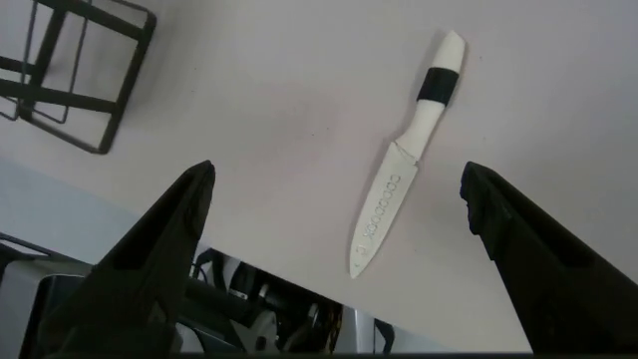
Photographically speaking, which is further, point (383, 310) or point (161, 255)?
point (383, 310)

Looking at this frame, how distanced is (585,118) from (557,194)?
55 millimetres

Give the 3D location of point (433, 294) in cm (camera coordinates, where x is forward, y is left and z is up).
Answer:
(25.2, -9.1, -8.9)

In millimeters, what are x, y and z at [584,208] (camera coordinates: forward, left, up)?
(223, -187, -20)

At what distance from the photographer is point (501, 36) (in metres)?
0.227

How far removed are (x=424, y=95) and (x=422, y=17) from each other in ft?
0.197

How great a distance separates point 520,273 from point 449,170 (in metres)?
0.163

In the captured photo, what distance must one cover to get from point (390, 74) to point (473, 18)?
6.9 cm

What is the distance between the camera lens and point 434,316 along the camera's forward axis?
253 millimetres

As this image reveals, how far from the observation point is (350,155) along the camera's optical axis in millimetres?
258

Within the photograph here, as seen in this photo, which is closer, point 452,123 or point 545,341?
point 545,341

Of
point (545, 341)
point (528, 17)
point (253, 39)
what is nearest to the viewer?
point (545, 341)

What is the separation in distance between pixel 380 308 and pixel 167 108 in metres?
0.256

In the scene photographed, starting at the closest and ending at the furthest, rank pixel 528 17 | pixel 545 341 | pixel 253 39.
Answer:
pixel 545 341 → pixel 528 17 → pixel 253 39

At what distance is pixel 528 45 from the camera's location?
0.732ft

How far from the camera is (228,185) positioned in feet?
0.938

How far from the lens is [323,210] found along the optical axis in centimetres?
26.7

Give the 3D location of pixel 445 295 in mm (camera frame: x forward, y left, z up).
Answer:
(250, -100, -89)

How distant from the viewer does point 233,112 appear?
280 millimetres

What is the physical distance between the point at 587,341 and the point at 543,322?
1.3 cm

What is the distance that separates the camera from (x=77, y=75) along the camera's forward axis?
1.037 feet

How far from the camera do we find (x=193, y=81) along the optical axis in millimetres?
288

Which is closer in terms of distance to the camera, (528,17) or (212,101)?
(528,17)
